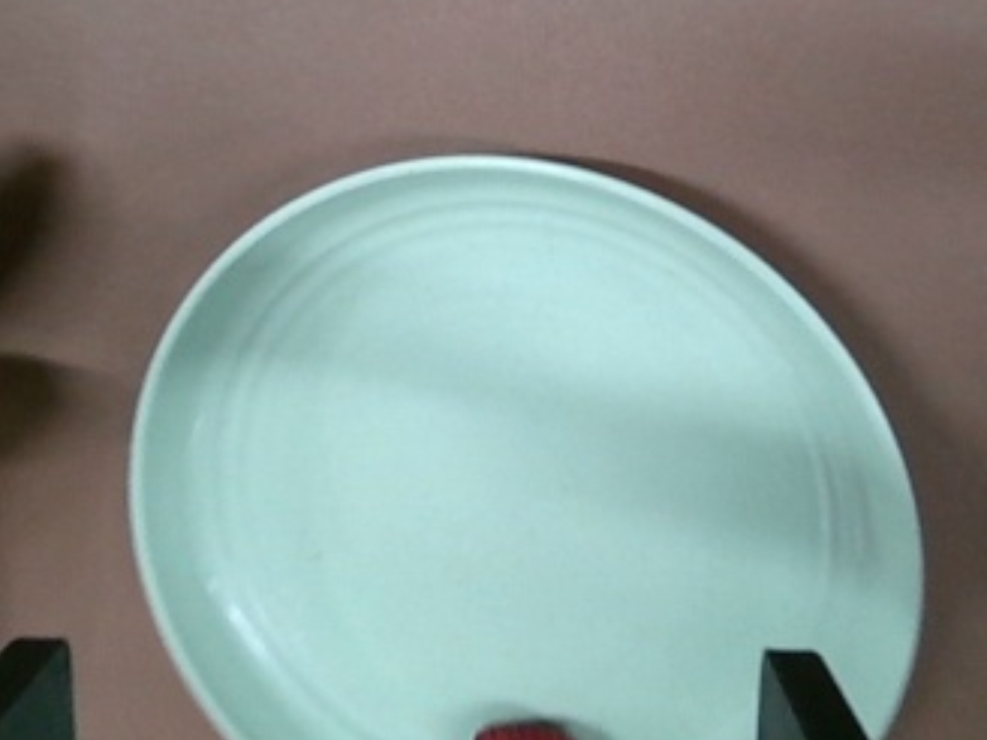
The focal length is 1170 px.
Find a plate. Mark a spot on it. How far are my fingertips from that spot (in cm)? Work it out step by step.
Where the fingertips would meet: pixel (417, 715), depth ≈ 16.4 cm
Plate: pixel (513, 443), depth ≈ 30.1 cm
Ahead = object depth - fingertip depth = 30.1 - 16.4 = 13.7 cm
Right of the fingertips ≈ 1.6 cm
Down from the fingertips ≈ -1.9 cm
Total distance = sqrt(ahead^2 + right^2 + down^2) = sqrt(13.7^2 + 1.6^2 + (-1.9)^2) = 13.9 cm
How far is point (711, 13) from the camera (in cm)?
26.6
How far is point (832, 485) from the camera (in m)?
0.276
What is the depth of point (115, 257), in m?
0.323
